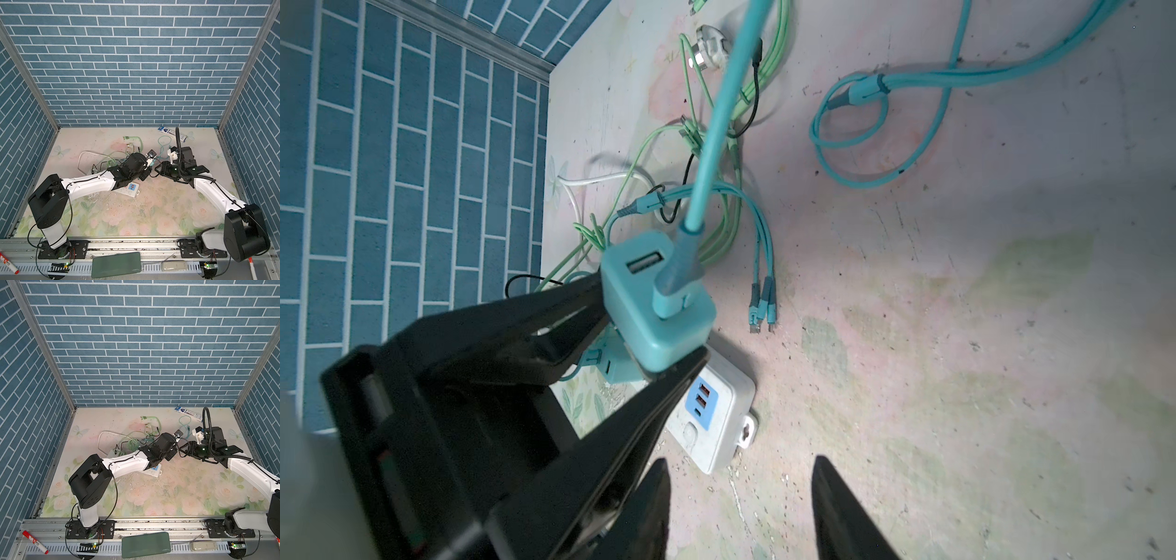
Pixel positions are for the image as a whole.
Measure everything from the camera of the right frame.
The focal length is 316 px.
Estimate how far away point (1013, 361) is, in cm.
15.7
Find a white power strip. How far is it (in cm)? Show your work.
Pixel: (717, 416)
Edges: (694, 462), (743, 372)
Apparent size = √((743 - 694)² + (462 - 372)²) = 102 px
Real size ≈ 8.3 cm
Distance from the camera = focal length · real size / apparent size = 316 · 8.3 / 102 = 25.7 cm
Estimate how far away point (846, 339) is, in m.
0.215
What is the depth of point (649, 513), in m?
0.072
